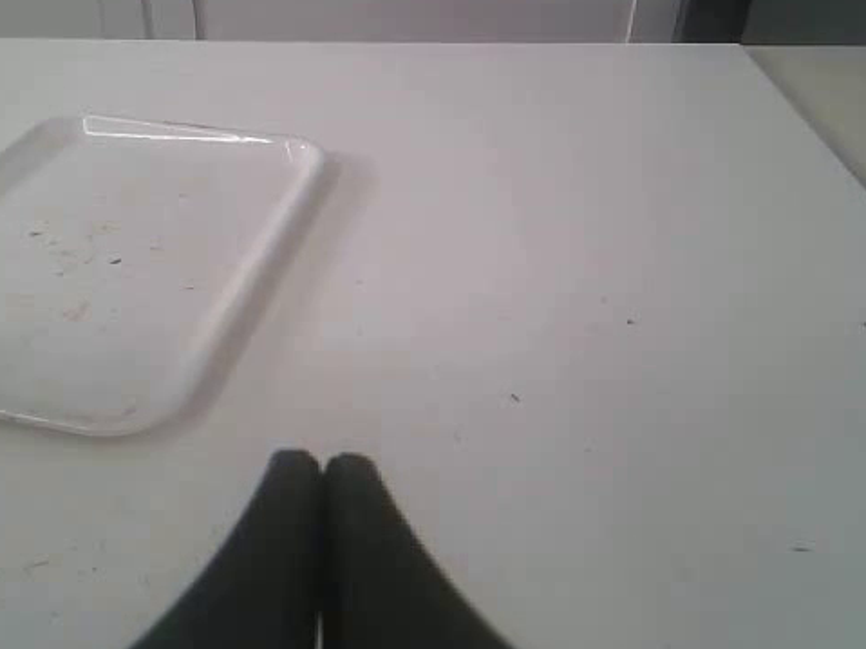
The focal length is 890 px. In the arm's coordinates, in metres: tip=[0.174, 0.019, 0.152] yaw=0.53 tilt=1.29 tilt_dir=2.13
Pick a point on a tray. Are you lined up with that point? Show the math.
Tray: at (51, 277)
Where the gripper would land if it went straight down: below the picture
Error right in the picture ≈ -0.142 m
Error up in the picture ≈ 0.282 m
Picture right, in the arm's axes = (cos(yaw), sin(yaw)) = (cos(0.53), sin(0.53)) = (0.863, 0.506)
Picture up, in the arm's axes = (-sin(yaw), cos(yaw)) = (-0.506, 0.863)
Move = error right × picture right + error up × picture up = -0.142 × (0.863, 0.506) + 0.282 × (-0.506, 0.863) = (-0.265, 0.172) m
Goal = tip + move = (0.174, 0.019) + (-0.265, 0.172) = (-0.091, 0.191) m
Distance to move = √((-0.265)² + 0.172²) = 0.316 m
Lined up (within 0.02 m)? 0.316 ≥ 0.02, so no
